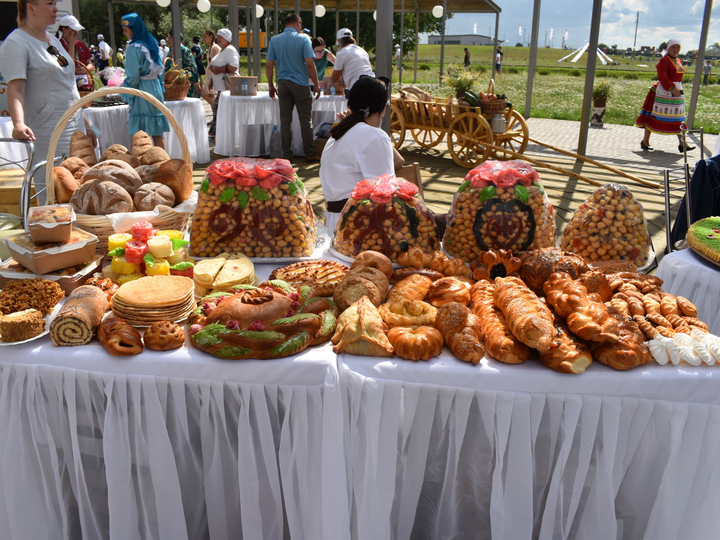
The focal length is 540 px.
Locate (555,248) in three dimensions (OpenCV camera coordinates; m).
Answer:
(0.72, -0.08, 2.01)

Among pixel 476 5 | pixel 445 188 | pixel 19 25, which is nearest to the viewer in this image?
pixel 19 25

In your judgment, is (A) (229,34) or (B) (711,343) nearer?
(B) (711,343)

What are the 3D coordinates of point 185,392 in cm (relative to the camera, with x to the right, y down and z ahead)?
(-50, 35, 154)

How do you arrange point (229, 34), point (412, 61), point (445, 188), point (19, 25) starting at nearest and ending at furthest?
1. point (19, 25)
2. point (445, 188)
3. point (229, 34)
4. point (412, 61)

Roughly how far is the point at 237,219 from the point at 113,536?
1.12m

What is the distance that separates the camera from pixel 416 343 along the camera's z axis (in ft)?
4.82

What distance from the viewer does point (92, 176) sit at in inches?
92.1

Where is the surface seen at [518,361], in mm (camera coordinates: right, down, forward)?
(419, 242, 1453)

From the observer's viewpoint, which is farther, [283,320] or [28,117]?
[28,117]

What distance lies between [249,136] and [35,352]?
650 cm

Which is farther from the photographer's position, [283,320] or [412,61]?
[412,61]

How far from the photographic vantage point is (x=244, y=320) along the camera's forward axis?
1.52m

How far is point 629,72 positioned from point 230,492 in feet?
124

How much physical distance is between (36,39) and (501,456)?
3472 mm

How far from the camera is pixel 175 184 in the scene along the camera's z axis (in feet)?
8.03

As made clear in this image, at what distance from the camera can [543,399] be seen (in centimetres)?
144

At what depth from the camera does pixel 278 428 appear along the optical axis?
160 cm

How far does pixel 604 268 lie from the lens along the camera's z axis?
2005mm

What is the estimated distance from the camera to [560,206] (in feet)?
18.6

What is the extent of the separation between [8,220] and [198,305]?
6.13 feet

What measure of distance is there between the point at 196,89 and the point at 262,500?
28.3 ft

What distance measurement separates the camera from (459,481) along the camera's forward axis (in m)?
1.64
